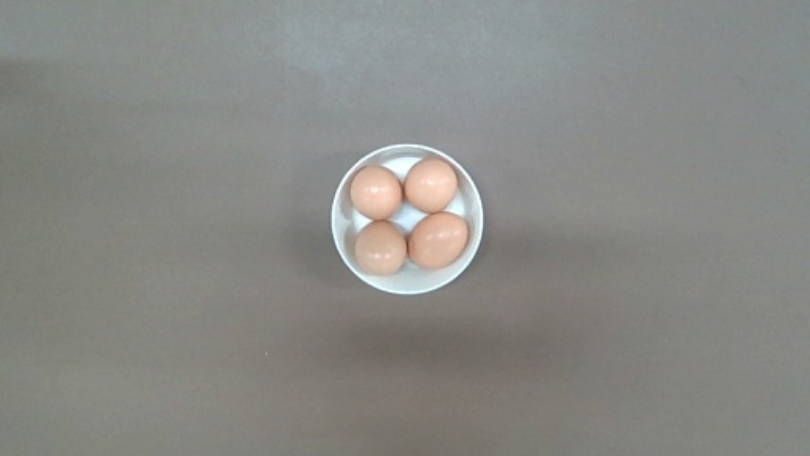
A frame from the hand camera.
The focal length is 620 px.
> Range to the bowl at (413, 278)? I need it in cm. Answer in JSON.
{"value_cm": 50.6}
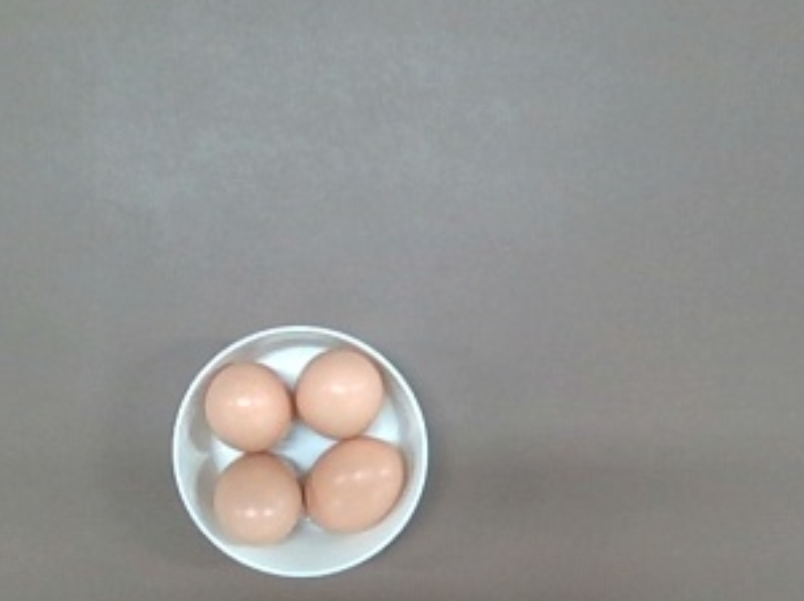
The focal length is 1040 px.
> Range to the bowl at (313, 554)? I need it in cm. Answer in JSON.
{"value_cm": 50.3}
